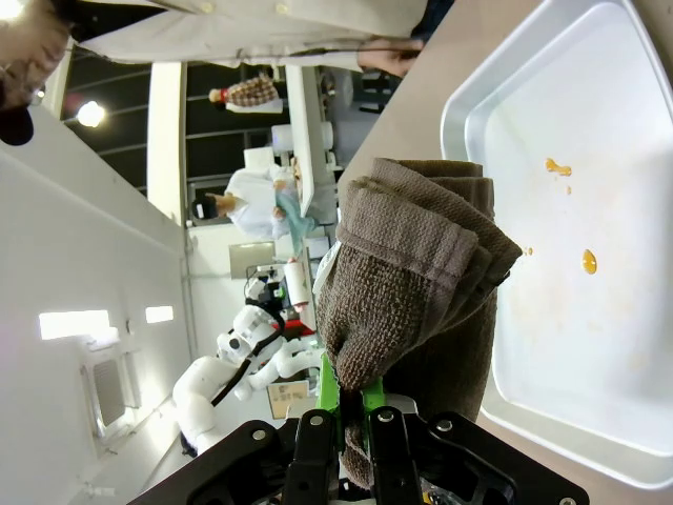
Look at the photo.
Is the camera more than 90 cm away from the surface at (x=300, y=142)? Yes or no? Yes
